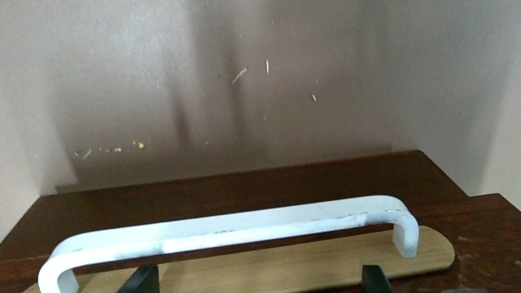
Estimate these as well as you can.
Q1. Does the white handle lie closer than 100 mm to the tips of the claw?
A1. yes

